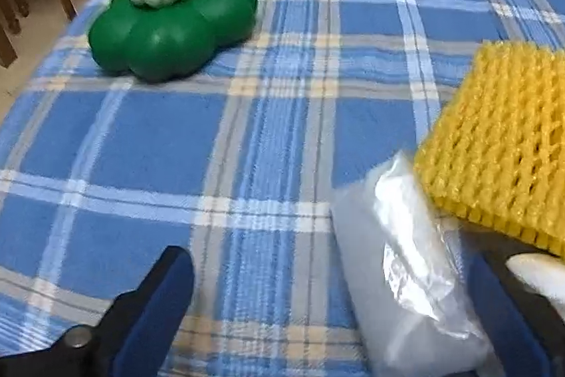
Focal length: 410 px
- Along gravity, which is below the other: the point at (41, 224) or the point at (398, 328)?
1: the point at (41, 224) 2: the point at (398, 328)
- 1
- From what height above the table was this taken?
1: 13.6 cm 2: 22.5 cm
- 1
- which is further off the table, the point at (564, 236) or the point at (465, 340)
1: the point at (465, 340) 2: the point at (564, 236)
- 2
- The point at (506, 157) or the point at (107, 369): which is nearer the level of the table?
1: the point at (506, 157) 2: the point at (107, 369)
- 1
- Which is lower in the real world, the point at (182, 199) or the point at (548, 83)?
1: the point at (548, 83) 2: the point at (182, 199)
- 2
